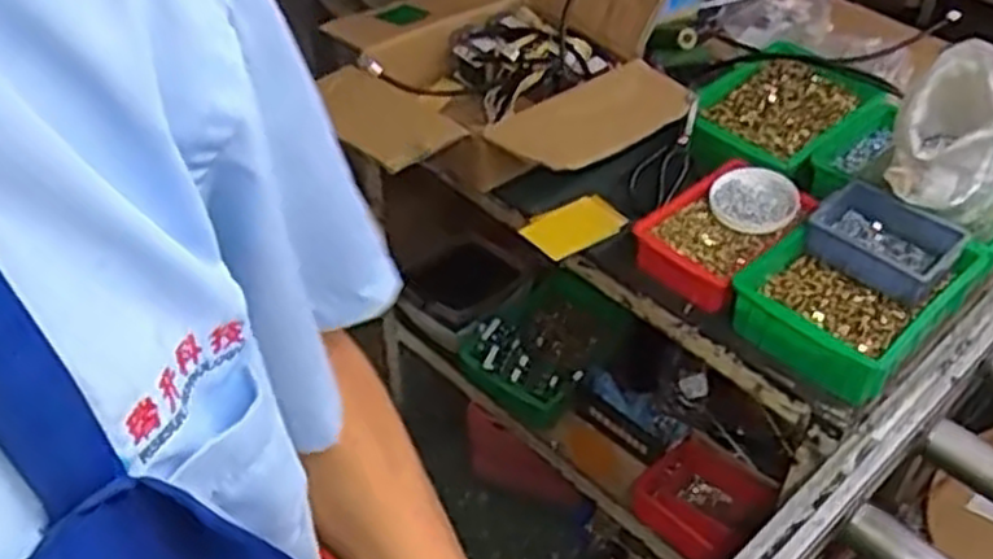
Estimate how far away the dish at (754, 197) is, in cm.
109.2
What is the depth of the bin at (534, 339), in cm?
147.1
